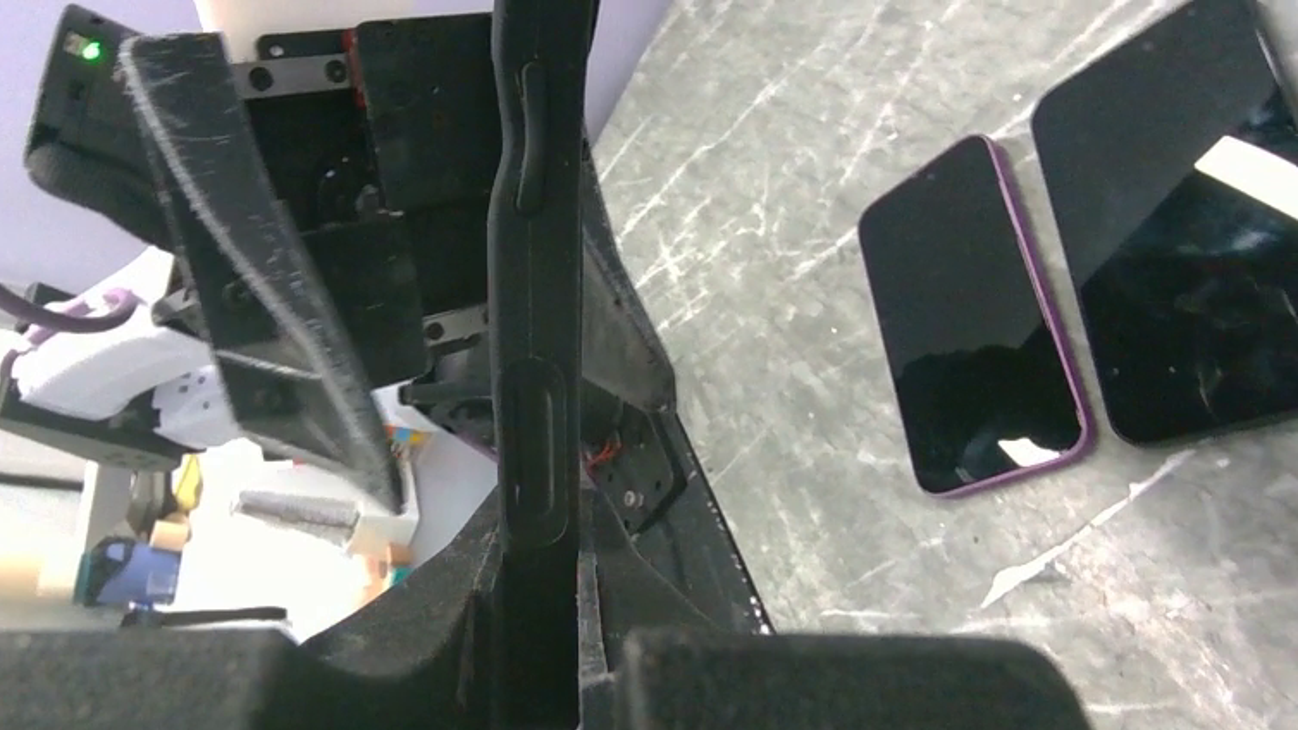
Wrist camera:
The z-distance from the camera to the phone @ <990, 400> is 29.1 cm.
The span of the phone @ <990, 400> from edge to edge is 6.9 cm.
